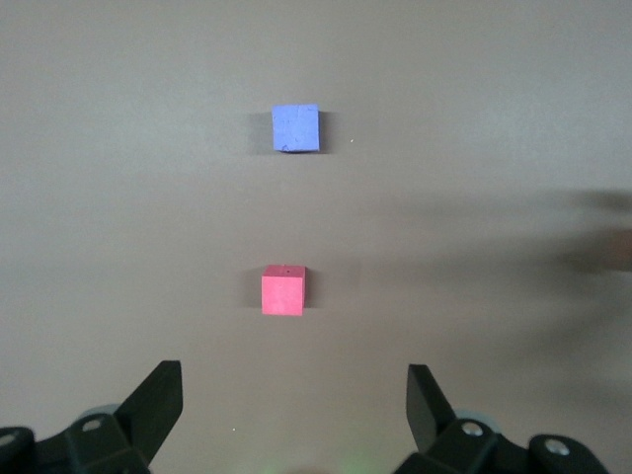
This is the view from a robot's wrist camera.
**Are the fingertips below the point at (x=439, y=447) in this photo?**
no

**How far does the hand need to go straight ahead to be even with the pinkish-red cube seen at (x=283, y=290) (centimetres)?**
39.3

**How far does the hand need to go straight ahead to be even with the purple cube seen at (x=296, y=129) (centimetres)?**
36.9

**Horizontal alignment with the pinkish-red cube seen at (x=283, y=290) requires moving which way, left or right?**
left

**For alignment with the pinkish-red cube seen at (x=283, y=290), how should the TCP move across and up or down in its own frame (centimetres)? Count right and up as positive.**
(-4.2, -4.5)

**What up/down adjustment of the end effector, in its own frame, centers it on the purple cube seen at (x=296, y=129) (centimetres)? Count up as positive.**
18.1

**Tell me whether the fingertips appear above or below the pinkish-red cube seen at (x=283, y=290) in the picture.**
below

